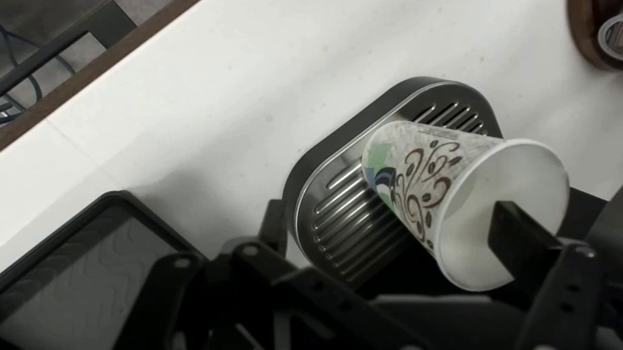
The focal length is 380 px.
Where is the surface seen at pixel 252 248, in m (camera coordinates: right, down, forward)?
(-0.018, 0.023, 0.117)

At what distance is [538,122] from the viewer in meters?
0.401

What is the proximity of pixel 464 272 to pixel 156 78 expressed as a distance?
236 millimetres

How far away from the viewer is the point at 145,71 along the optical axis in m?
0.265

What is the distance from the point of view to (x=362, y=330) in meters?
0.075

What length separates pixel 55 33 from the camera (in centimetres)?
98.5

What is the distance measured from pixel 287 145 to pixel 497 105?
21.8cm

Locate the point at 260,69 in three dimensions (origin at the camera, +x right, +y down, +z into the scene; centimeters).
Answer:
(-3.9, -8.1, 29.0)

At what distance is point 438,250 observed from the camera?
193mm

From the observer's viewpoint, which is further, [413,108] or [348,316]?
[413,108]

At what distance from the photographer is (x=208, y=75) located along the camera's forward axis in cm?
27.9

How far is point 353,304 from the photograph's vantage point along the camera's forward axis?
0.086 meters

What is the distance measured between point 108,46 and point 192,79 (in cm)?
13.4

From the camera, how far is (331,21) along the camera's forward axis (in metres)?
0.296

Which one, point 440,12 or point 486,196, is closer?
point 486,196

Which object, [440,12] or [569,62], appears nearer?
[440,12]

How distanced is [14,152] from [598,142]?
0.565 metres

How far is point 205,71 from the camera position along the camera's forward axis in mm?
278

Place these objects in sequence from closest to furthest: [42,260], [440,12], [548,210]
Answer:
[548,210], [42,260], [440,12]

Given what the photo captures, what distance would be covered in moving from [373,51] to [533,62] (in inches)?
7.10

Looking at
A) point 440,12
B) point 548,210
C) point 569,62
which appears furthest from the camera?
point 569,62

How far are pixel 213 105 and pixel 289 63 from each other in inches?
2.63

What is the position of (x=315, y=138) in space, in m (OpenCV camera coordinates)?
(0.003, -0.032, 0.323)
